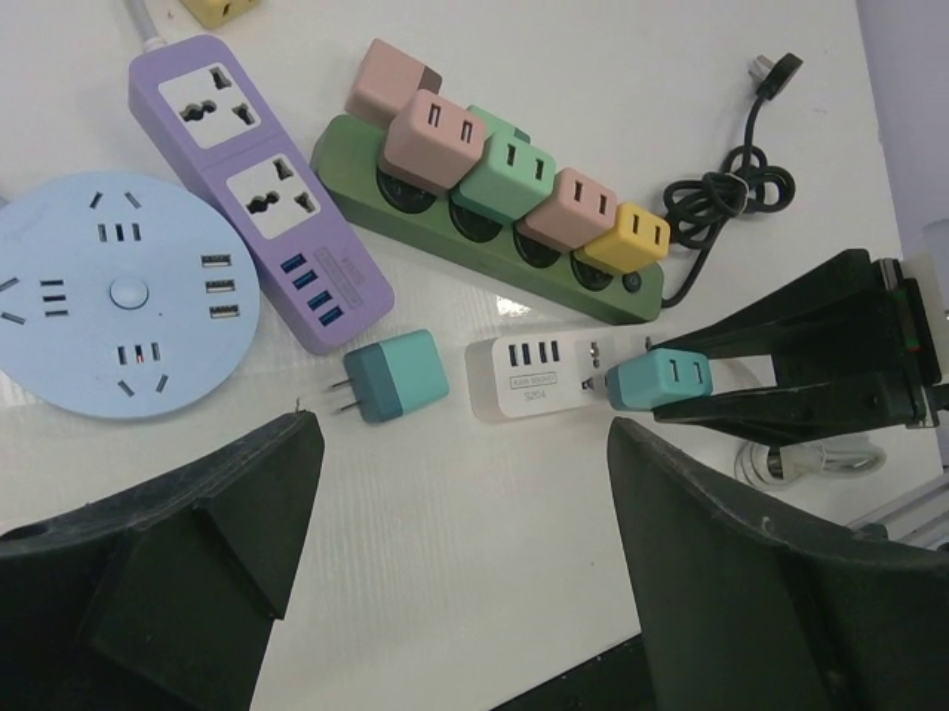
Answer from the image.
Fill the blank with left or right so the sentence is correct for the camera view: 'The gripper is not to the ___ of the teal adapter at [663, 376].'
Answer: Right
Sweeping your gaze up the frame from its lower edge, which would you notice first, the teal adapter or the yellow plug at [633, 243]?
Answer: The teal adapter
